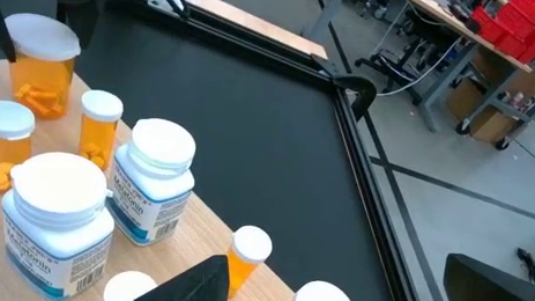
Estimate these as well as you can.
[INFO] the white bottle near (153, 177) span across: 0.054 m
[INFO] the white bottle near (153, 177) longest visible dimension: 0.090 m
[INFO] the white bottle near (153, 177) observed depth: 0.234 m
